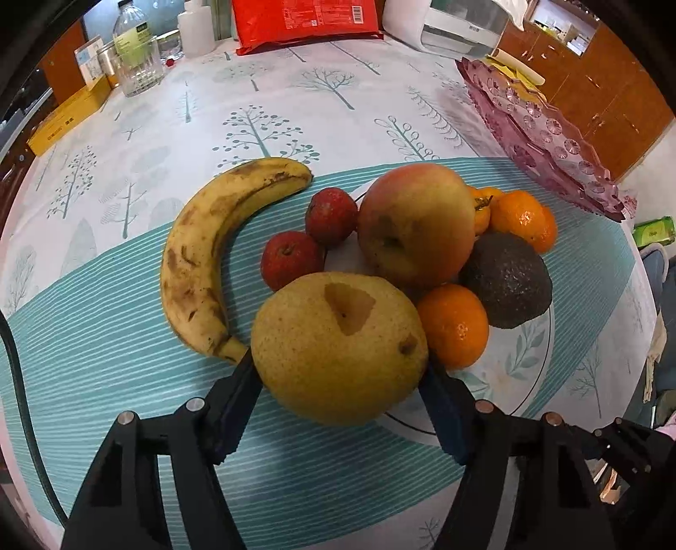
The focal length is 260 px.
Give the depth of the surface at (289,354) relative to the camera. 8.1 cm
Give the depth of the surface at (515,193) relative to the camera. 13.5 cm
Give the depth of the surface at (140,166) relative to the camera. 17.1 cm
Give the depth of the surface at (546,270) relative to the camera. 12.5 cm
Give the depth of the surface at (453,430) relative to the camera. 6.8 cm
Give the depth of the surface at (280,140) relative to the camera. 19.2 cm
